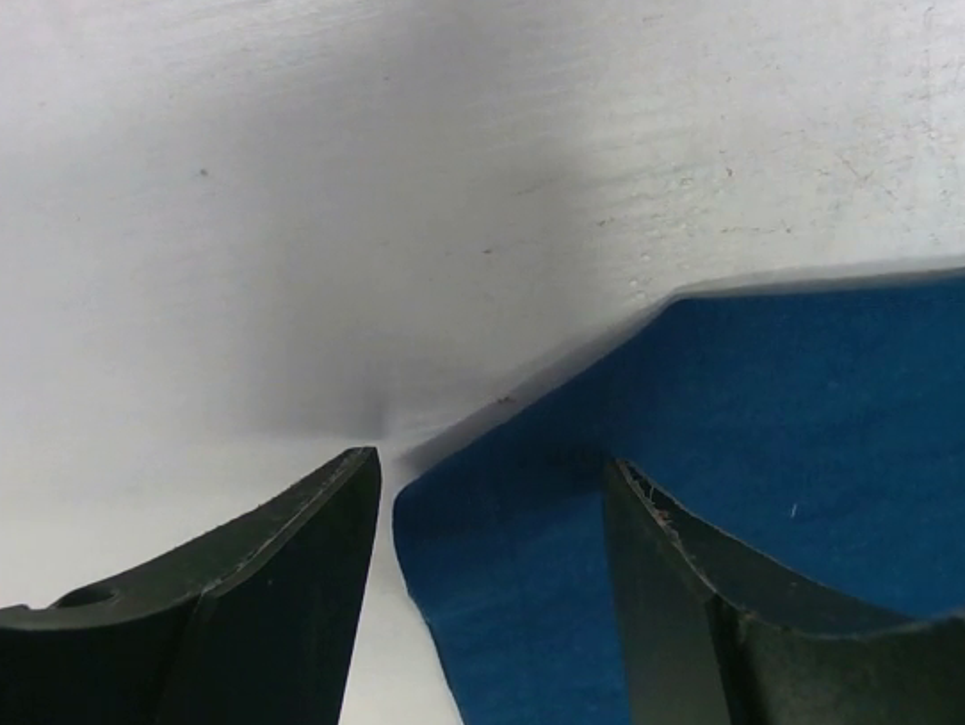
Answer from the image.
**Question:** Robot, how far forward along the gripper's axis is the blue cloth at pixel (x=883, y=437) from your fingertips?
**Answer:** 0.020 m

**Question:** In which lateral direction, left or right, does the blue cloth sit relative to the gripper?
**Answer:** Right

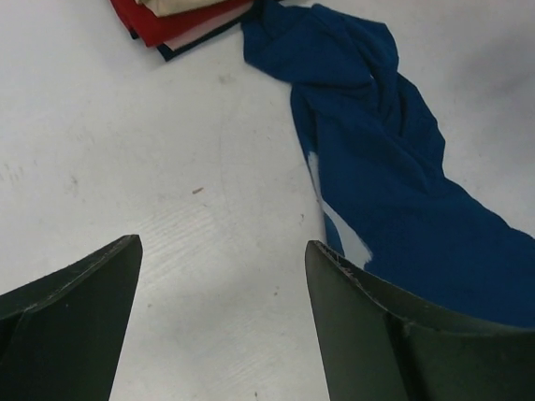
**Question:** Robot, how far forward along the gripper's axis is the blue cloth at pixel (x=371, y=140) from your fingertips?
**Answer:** 0.220 m

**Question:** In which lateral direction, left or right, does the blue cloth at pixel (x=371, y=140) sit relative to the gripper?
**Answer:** Right

